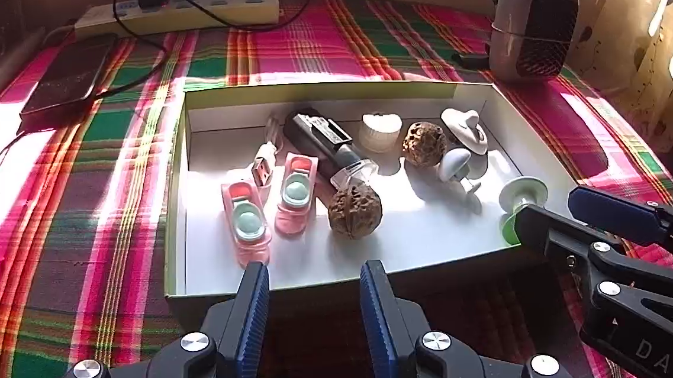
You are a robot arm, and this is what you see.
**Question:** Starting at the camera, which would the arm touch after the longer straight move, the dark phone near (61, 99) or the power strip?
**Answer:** The power strip.

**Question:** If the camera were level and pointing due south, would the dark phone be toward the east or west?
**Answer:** East.

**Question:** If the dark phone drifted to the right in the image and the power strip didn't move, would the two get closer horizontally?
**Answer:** Yes.

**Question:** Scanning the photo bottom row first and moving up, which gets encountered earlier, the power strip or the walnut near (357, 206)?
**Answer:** The walnut.

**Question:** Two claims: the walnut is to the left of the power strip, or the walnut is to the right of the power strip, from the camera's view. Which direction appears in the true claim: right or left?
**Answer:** Right.

